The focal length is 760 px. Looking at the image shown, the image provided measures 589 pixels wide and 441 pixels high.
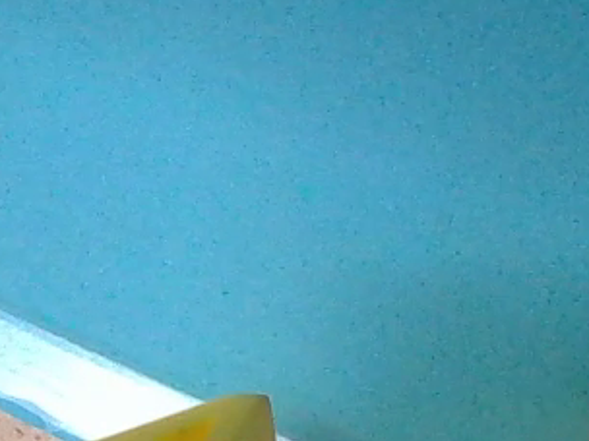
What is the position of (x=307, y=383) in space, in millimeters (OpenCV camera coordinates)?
(2, 25, 121)

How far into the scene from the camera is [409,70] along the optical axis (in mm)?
109

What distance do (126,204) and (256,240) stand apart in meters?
0.026

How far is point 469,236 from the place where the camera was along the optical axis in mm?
106

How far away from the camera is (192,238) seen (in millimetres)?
129

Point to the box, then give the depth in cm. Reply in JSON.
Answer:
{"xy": [283, 8], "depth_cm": 11.9}

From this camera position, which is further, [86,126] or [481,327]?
[86,126]

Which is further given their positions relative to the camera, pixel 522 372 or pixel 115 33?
pixel 115 33

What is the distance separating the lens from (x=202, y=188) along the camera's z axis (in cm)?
12.9

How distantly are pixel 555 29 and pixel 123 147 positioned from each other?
76mm

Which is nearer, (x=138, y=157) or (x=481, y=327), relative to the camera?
(x=481, y=327)

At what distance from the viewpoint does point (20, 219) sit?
14.6cm

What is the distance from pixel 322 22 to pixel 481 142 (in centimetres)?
3.2

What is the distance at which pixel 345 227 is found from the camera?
4.57 inches

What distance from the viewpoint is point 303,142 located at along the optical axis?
0.119 meters

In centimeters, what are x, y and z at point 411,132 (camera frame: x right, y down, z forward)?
(1.7, -1.3, 10.9)

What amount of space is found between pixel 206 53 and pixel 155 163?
21mm

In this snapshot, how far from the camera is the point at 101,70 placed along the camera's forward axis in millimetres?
137
